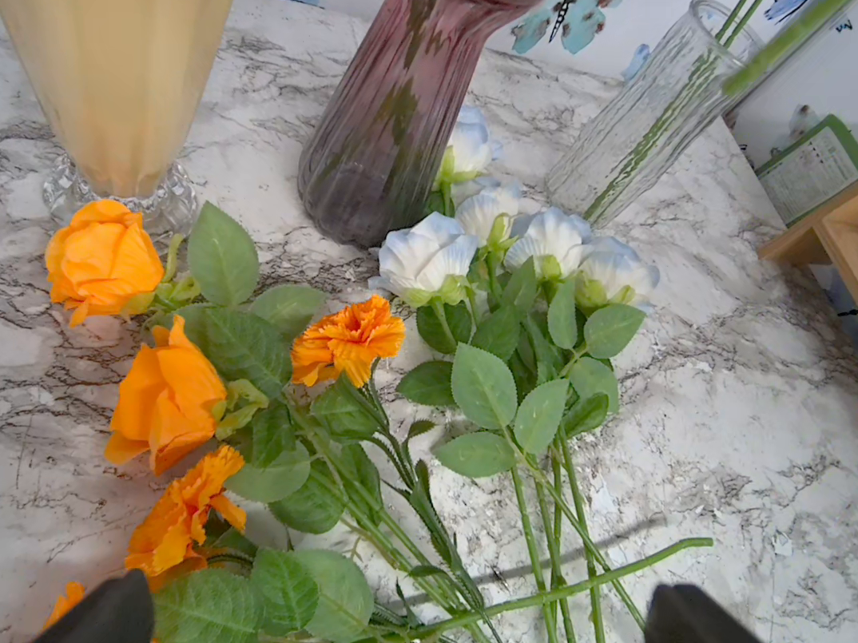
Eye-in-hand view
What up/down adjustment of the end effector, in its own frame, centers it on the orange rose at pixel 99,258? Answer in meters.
down: 0.024
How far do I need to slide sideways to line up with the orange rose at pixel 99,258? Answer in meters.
left: 0.163
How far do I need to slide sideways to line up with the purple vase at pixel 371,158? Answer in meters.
left: 0.017
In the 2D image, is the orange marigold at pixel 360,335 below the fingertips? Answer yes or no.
No
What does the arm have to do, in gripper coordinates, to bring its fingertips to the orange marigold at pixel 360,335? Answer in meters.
left: 0.021, down: 0.065 and forward: 0.201
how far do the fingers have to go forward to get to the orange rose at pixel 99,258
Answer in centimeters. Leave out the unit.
21.0
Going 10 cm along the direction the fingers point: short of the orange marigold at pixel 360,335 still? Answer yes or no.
Yes
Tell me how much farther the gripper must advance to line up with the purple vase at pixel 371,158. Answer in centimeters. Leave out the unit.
30.3
